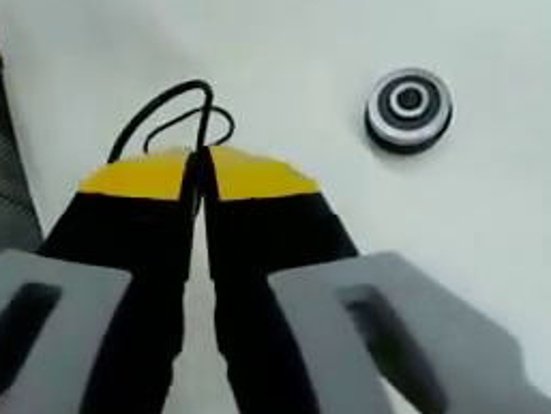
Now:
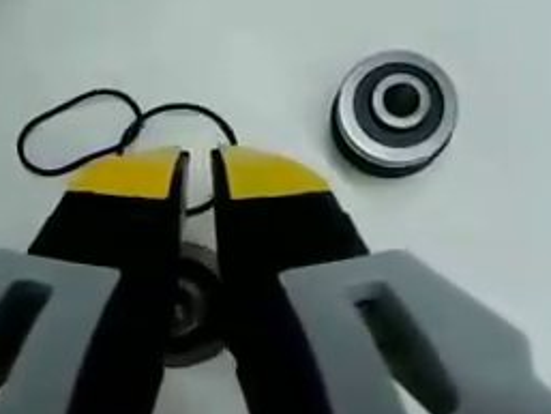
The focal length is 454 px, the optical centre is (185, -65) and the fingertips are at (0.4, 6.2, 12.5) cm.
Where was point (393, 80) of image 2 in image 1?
[405, 87]
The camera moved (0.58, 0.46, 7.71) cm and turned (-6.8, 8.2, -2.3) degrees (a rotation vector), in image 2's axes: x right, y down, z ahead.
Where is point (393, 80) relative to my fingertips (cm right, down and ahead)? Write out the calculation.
In image 1: (405, 87)
Lens distortion: too large to triangulate
Depth ≈ 13.2 cm
Right of the camera ≈ 6.8 cm
Down from the camera ≈ 4.7 cm
From the fingertips = (right, down, depth) − fingertips = (6.8, 4.7, 13.2) − (0.4, 6.2, 12.5) = (6.4, -1.5, 0.7) cm
Between the fingers? no
